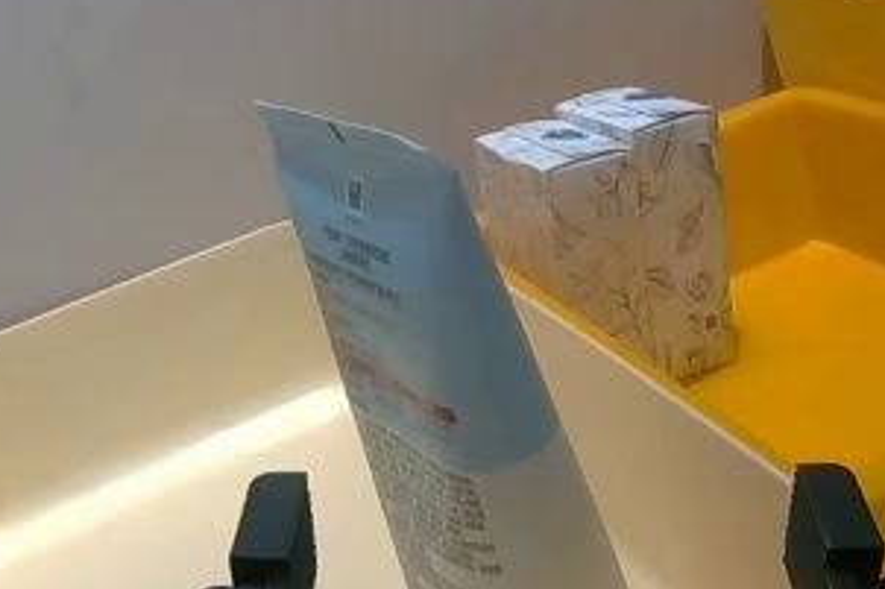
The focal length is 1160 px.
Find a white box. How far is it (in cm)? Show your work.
Pixel: (681, 285)
Endpoints: (627, 89), (724, 362)
Span in the image = √((724 - 627)² + (362 - 89)²) = 290 px
True span ≈ 10.6 cm
Depth = focal length · true span / span in the image = 1160 · 10.6 / 290 = 42.4 cm
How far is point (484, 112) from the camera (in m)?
0.50
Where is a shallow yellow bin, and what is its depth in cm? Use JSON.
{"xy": [883, 7], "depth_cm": 42.6}
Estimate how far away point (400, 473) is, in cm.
23.9
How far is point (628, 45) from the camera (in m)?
0.52
